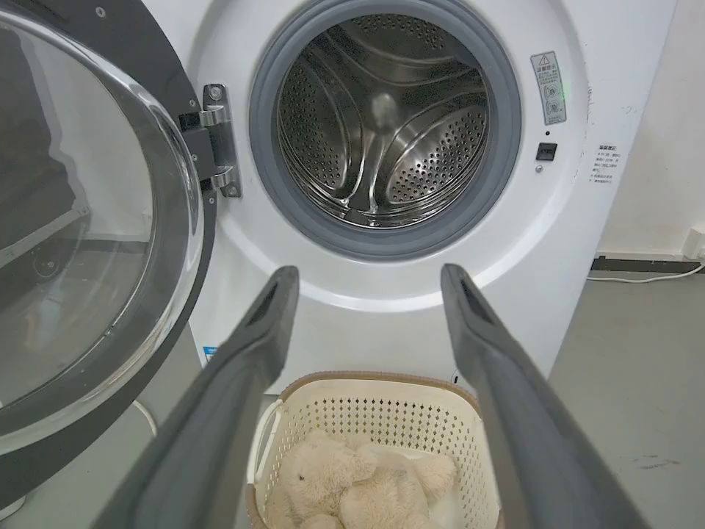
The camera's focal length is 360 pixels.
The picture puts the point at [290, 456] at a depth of 49.4 centimeters.
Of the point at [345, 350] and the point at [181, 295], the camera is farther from the point at [345, 350].
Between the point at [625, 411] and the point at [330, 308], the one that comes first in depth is the point at [330, 308].
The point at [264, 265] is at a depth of 53.6 centimeters.
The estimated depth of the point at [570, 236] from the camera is 46.0 centimeters.
